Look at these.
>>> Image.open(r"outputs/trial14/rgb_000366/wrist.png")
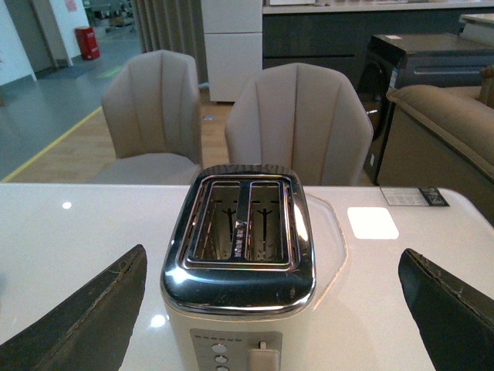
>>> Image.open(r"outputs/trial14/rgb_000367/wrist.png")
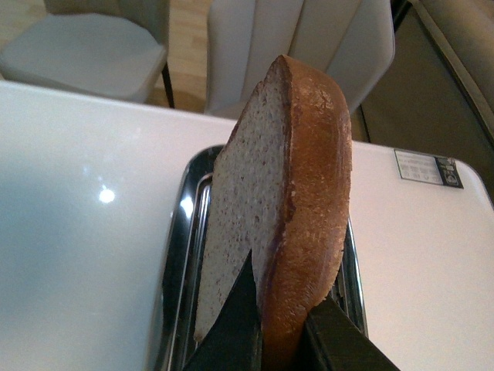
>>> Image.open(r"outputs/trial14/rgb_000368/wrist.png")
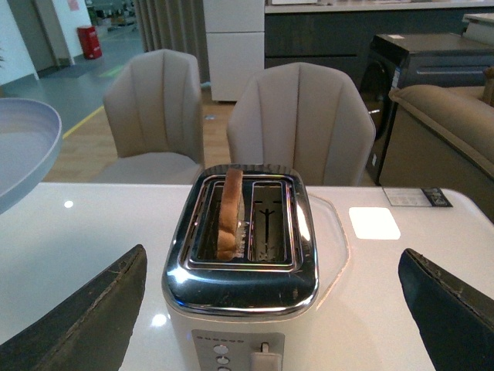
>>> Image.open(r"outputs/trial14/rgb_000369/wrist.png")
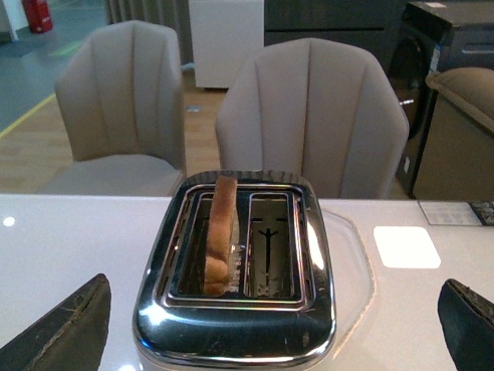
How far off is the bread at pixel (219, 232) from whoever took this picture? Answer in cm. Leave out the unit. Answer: 32.0
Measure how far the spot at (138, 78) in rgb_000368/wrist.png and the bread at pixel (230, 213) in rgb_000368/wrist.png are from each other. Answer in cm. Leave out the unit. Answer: 124.2
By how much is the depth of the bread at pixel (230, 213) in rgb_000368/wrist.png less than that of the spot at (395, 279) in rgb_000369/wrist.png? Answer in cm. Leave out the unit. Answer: 25.1
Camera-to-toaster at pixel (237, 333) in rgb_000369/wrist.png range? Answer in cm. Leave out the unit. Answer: 27.1
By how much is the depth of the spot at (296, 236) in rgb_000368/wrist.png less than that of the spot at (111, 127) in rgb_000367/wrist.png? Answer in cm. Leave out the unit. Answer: 17.9
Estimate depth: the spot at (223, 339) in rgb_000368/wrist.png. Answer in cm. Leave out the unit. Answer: 28.0
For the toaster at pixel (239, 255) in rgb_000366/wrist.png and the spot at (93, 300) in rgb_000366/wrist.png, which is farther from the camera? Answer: toaster at pixel (239, 255) in rgb_000366/wrist.png
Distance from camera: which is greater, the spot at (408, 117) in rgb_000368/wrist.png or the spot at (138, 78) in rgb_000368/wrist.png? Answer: spot at (408, 117) in rgb_000368/wrist.png
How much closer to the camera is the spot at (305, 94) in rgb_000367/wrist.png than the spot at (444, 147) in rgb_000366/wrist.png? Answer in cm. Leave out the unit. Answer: 122.8
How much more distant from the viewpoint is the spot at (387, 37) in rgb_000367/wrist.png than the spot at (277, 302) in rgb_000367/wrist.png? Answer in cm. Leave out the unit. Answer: 72.6
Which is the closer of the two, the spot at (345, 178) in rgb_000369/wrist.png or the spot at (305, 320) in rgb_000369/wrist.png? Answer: spot at (305, 320) in rgb_000369/wrist.png
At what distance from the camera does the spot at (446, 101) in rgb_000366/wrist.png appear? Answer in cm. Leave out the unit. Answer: 133.6
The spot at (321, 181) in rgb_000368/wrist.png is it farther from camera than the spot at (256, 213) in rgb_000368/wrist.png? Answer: yes
